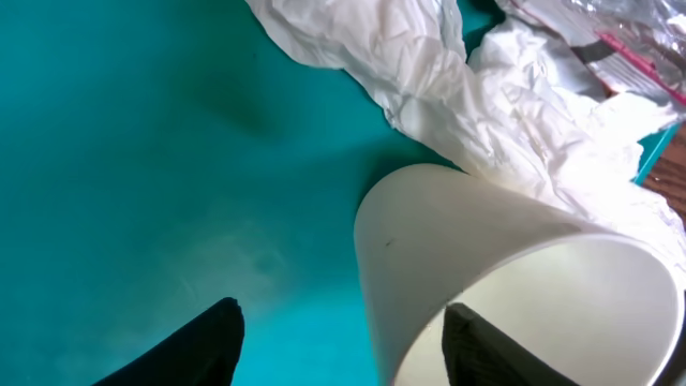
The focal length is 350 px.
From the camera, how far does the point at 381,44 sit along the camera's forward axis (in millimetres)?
108

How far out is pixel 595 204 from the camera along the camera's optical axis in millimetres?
119

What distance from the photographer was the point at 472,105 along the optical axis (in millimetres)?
109

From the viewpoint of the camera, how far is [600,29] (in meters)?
0.11

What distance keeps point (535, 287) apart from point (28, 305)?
0.653 feet

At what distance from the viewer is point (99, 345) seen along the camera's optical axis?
15.5cm

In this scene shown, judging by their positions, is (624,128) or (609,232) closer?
(609,232)

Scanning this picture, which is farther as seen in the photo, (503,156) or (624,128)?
(624,128)

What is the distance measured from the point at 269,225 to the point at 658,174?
19.9cm

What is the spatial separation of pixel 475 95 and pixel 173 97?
10.4cm

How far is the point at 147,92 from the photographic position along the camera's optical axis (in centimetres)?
12.3

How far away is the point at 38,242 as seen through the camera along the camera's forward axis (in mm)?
135

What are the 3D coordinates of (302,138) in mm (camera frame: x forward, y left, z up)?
(137, 16, 22)

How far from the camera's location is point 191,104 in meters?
0.13

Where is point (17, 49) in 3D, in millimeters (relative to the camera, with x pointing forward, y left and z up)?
(112, 106, 47)

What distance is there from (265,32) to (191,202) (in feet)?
0.23

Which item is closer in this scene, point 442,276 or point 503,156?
point 442,276
